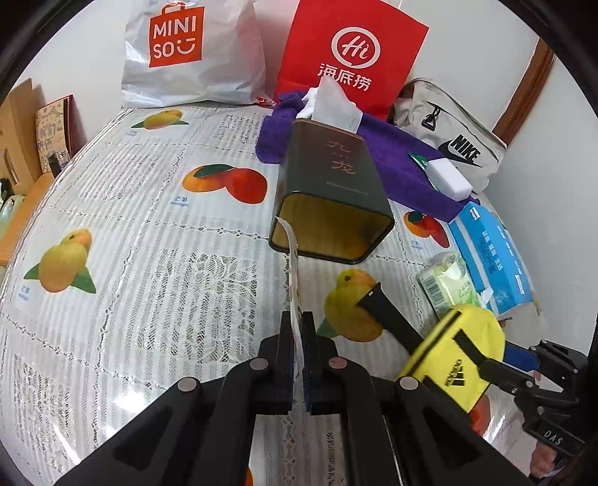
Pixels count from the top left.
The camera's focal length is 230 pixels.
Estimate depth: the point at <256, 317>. 5.7 inches
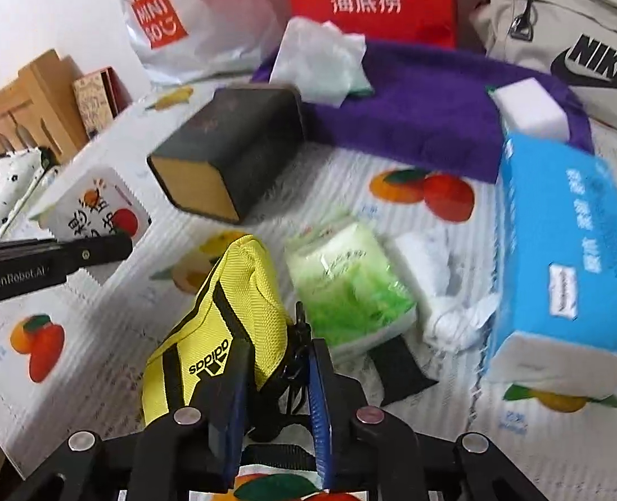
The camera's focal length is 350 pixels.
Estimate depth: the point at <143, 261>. 10.0 inches
